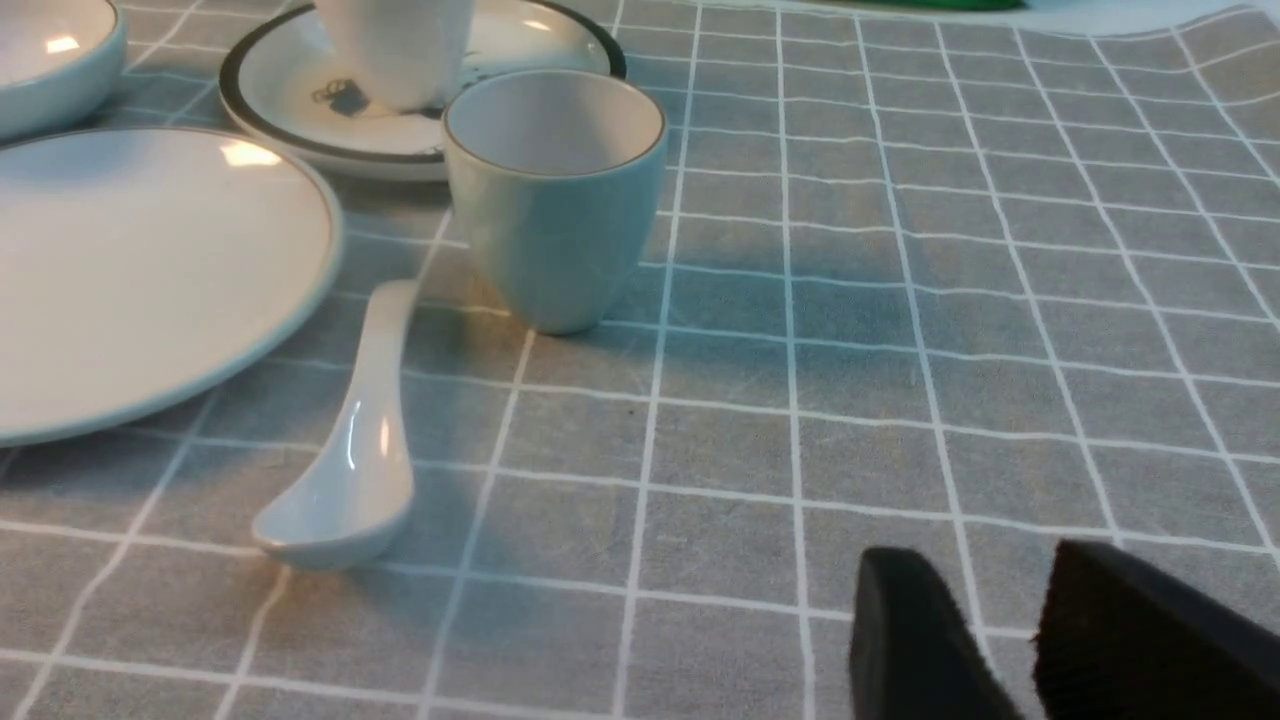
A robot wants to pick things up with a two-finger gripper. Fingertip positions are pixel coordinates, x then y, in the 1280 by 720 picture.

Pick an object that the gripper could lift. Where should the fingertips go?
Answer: [[426, 194], [684, 195]]

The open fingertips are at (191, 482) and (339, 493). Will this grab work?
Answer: No

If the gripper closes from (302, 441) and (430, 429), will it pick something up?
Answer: Yes

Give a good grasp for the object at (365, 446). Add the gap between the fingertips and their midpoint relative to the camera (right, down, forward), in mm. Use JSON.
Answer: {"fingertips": [[315, 410], [450, 420]], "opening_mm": 44, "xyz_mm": [-90, 13, 298]}

